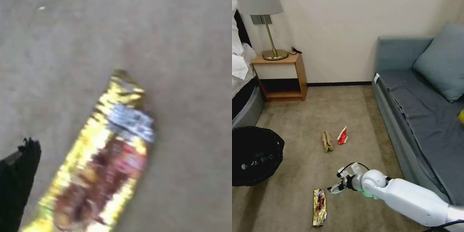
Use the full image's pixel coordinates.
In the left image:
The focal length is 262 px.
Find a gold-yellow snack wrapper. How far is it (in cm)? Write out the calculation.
Position in the image: (89, 188)
Endpoints: (53, 179), (118, 216)
Size in the image = sqrt((118 - 53)^2 + (216 - 179)^2) = 75 px
Actual size ≈ 7.6 cm
Depth = focal length * actual size / size in the image = 262 * 7.6 / 75 = 26.5 cm
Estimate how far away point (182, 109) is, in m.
0.260
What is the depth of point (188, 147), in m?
0.252
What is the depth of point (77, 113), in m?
0.295
